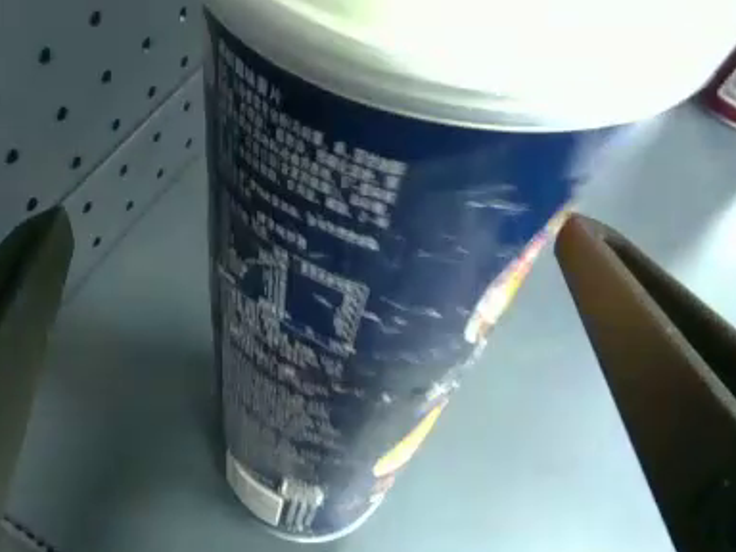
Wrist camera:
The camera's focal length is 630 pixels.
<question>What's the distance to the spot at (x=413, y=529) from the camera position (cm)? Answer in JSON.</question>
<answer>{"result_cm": 23.8}</answer>
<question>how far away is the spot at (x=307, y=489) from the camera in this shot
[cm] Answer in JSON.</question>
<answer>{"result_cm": 17.2}</answer>
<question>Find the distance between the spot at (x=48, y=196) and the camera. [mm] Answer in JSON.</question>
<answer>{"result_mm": 229}</answer>
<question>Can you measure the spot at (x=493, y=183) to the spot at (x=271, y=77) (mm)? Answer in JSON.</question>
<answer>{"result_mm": 29}</answer>
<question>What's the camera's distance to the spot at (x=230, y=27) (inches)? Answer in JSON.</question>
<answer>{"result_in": 2.8}</answer>
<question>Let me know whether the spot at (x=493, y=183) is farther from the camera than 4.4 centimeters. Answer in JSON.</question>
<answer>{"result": true}</answer>
